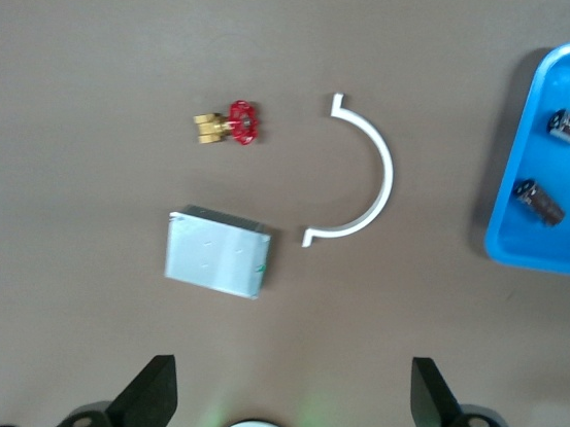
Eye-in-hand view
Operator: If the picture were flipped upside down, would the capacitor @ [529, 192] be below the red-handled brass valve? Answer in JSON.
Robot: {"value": "no"}
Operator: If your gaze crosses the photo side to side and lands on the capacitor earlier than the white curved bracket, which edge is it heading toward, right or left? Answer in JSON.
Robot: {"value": "left"}
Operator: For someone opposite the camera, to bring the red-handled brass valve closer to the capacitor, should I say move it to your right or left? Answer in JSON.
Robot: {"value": "left"}
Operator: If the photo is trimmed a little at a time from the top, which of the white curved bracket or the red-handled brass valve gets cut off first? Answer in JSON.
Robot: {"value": "the red-handled brass valve"}
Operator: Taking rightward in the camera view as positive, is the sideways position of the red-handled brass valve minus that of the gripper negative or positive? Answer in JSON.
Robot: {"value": "negative"}
